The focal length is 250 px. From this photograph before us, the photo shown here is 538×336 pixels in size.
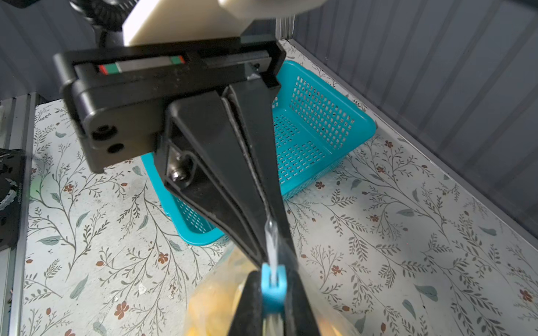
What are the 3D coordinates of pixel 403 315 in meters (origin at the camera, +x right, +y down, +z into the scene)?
(0.185, 0.188, 0.354)

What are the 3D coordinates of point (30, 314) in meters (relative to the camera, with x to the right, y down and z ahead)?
(-0.315, 0.180, 0.355)

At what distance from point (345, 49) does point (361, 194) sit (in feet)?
1.33

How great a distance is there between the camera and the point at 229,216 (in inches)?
5.02

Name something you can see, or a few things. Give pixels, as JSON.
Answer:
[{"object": "clear zipper strip", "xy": [270, 237]}]

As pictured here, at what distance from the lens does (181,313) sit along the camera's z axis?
35.5cm

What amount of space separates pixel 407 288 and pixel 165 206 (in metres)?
0.36

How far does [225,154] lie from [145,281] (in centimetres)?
35.6

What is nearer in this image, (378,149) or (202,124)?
(202,124)

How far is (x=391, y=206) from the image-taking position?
17.66 inches

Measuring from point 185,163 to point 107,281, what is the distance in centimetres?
35.0

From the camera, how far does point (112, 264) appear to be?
39.0 cm

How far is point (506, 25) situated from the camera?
352mm

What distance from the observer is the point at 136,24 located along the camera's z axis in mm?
93

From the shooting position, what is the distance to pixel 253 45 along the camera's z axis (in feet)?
0.41

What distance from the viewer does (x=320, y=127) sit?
0.52 meters

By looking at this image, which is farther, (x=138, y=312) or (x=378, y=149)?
(x=378, y=149)

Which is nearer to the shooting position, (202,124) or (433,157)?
(202,124)
